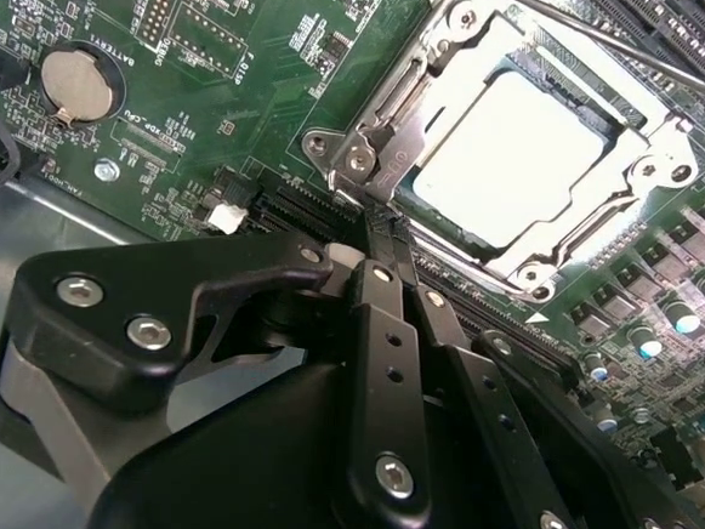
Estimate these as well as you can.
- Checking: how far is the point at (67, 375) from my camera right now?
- 0.066m
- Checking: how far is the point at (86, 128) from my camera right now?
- 0.146m
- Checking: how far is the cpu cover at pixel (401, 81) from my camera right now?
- 0.129m
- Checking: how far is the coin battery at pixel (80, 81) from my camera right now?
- 0.133m
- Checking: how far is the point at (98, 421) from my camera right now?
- 0.065m
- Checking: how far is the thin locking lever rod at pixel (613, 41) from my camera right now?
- 0.125m
